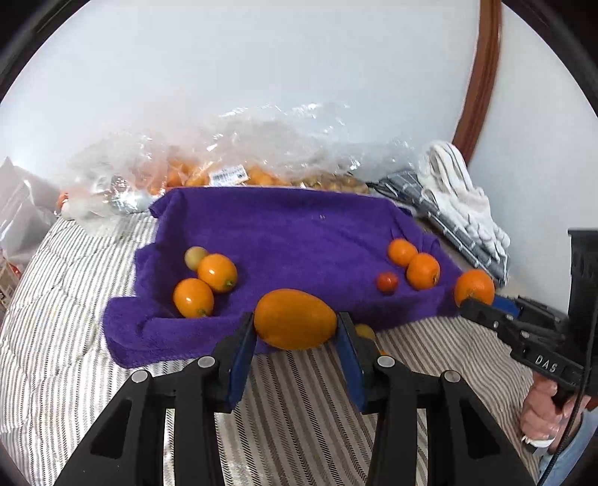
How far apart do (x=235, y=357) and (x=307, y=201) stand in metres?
0.269

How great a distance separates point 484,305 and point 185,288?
233 millimetres

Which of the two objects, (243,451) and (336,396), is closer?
(243,451)

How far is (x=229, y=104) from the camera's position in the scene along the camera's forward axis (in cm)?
32.5

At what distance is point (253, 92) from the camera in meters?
0.323

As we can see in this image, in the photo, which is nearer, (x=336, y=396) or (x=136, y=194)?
(x=336, y=396)

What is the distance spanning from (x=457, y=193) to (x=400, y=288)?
26.9cm

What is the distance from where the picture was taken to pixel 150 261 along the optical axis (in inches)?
6.17

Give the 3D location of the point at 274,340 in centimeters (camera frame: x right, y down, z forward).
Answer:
(-1.0, 3.9, 10.4)

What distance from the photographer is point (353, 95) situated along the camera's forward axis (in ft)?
1.219

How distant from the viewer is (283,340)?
10.4 centimetres

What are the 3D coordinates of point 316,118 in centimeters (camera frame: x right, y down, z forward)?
(3.7, -24.7, 34.8)

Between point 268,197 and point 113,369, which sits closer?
point 113,369

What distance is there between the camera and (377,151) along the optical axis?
0.362 metres

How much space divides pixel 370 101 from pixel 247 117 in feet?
0.866

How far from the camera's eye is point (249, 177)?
1.101 ft

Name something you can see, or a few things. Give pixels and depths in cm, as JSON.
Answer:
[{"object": "purple towel", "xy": [292, 239], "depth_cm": 27.0}, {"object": "pale wall", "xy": [262, 75], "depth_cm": 30.4}, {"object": "oval orange fruit", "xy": [295, 318], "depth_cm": 10.3}]

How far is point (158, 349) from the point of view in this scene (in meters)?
0.121
